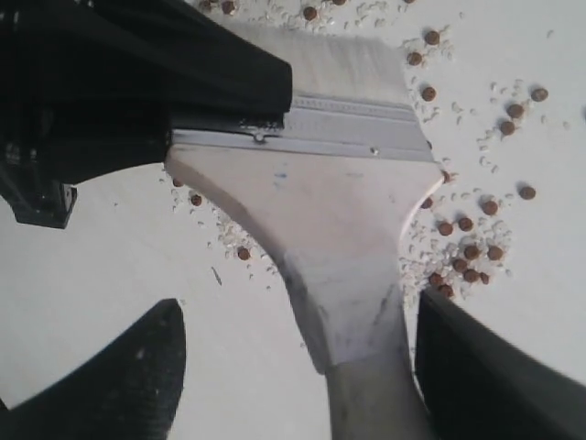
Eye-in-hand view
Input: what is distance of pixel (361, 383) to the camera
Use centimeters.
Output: Around 9.9 centimeters.
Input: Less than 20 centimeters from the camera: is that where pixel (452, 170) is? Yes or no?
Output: No
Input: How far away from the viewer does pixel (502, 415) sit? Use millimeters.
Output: About 69 millimeters.
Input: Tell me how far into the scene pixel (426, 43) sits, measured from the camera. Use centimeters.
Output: Its depth is about 25.9 centimeters.
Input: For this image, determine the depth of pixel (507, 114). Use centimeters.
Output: 25.0 centimeters, roughly.
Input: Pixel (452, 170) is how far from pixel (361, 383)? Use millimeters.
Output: 188 millimeters
